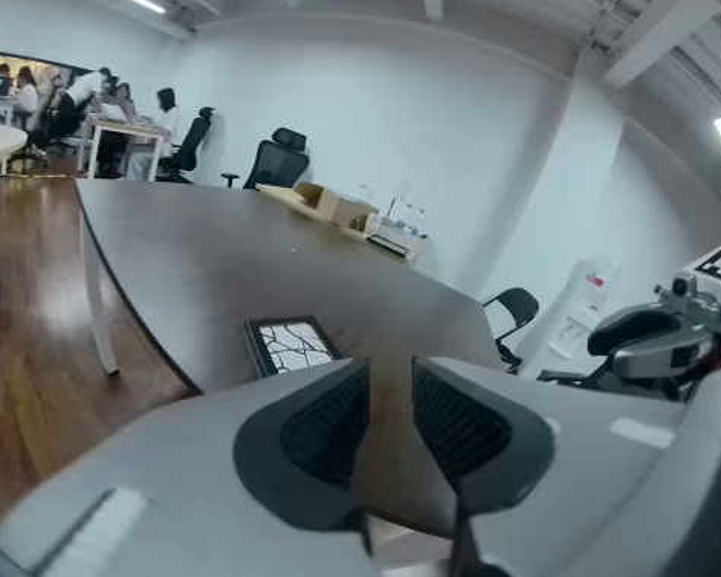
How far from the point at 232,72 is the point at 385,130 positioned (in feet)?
6.785

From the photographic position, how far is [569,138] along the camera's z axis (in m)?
0.952

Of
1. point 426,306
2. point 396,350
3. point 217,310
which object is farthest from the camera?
point 426,306

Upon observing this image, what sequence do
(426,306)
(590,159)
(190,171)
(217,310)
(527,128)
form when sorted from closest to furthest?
(217,310)
(426,306)
(590,159)
(527,128)
(190,171)

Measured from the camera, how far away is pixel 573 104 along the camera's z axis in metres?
0.847

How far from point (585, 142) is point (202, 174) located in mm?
3746

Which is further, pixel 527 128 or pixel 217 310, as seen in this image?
pixel 527 128

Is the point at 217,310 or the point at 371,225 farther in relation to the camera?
the point at 371,225

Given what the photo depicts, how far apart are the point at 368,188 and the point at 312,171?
2.743 ft

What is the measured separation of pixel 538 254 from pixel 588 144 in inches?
35.18

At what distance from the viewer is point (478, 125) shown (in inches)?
50.66

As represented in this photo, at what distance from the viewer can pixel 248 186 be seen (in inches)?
69.38

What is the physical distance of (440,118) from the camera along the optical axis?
136.5cm

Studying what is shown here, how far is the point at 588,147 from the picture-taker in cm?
91.2

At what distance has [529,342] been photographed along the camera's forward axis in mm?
1673

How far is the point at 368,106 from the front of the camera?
1513 mm

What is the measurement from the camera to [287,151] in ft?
5.654

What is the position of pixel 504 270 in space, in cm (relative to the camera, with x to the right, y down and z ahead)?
(101.4, -10.1, 142.7)

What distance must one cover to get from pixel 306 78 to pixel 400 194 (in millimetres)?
1442

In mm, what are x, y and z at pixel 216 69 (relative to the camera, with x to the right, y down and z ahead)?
(-1907, -2522, 1876)

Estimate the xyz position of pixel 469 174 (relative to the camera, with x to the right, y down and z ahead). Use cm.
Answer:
(79.7, -83.7, 144.0)

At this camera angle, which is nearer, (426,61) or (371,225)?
(371,225)

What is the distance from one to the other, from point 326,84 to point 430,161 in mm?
1179
